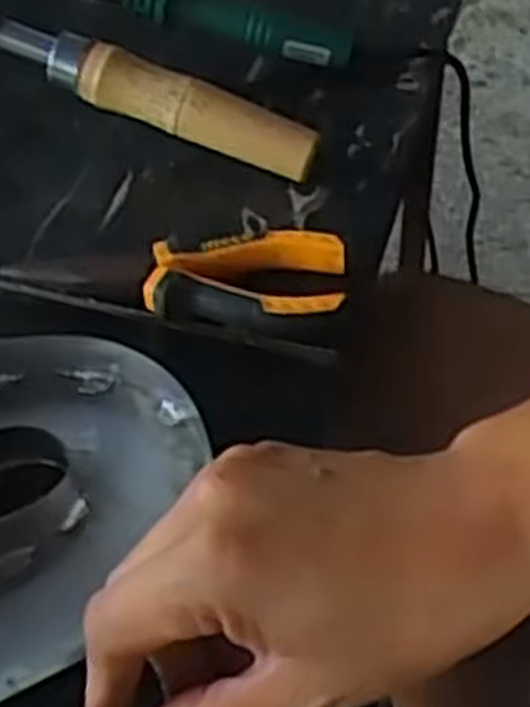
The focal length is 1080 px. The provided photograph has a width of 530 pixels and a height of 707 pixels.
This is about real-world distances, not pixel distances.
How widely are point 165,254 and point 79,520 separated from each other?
0.127m

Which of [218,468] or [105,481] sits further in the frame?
[105,481]

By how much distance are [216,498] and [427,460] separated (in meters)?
0.070

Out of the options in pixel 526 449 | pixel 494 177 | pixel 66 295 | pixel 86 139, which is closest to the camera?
pixel 526 449

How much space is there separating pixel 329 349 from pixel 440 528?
0.560ft

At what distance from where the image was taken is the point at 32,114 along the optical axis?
1.925 feet

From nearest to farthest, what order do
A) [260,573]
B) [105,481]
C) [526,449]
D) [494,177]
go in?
[260,573] → [526,449] → [105,481] → [494,177]

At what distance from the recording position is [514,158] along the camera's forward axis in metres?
1.434

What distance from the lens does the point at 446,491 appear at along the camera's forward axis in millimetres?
319

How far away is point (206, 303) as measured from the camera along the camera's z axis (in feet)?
1.552

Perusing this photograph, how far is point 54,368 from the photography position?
1.543ft

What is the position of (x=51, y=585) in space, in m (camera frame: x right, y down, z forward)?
(-0.079, 0.086, 0.409)

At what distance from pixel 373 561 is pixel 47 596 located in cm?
15.6

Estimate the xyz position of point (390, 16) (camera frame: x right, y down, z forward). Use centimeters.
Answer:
(7.4, -19.9, 63.0)

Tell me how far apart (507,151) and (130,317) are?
1.060 metres

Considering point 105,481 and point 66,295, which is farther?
point 66,295

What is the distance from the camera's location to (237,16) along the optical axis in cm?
57.8

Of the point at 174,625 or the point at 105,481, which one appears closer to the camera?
the point at 174,625

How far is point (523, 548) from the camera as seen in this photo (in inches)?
12.22

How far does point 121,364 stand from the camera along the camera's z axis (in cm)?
46.9

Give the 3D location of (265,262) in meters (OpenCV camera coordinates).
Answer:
(0.000, -0.042, 0.491)

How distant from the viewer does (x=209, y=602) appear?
0.300m

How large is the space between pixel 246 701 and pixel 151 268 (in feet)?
0.707
